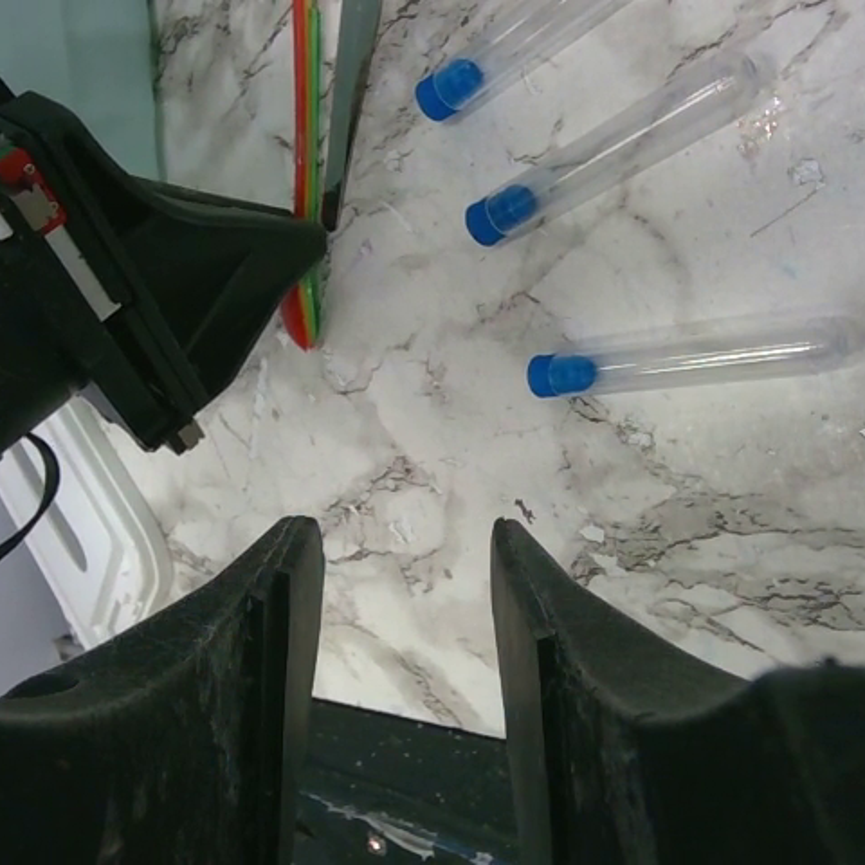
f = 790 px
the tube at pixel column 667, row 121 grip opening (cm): 1.5
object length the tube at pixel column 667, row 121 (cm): 8.4
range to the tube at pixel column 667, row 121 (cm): 18.3
